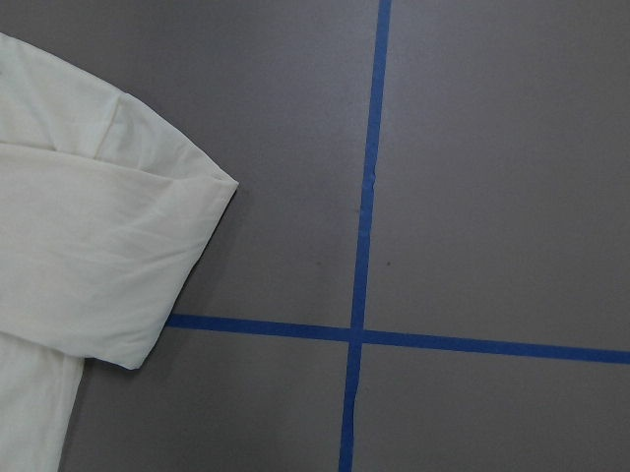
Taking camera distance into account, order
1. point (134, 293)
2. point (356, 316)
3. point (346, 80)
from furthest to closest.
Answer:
point (346, 80)
point (356, 316)
point (134, 293)

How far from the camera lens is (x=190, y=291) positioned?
0.338 metres

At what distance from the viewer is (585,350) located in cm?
35.6

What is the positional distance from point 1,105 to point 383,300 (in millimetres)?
326

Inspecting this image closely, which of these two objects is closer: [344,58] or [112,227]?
[112,227]

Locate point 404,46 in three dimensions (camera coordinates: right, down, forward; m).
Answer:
(0.073, -0.156, 0.377)

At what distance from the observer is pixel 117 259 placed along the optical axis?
32.7 centimetres

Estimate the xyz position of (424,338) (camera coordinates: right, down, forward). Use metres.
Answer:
(0.083, 0.080, 0.347)

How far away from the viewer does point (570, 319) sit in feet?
1.174

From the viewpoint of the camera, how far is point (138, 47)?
1.181ft

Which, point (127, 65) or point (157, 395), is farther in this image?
point (127, 65)

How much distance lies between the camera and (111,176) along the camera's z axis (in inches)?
13.33

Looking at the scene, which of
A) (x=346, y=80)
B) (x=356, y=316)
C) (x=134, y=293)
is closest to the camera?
(x=134, y=293)

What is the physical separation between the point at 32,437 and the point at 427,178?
344 mm

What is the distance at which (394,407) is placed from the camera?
339 mm

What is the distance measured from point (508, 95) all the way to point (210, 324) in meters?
0.303

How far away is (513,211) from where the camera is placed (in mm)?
366

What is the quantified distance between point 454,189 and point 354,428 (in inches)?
7.84

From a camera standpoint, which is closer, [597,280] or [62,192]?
[62,192]

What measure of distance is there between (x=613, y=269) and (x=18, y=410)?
460 millimetres

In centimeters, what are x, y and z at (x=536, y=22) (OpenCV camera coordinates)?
(18.9, -18.3, 39.0)

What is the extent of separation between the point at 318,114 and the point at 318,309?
0.154 m

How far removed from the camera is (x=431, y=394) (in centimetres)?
34.2
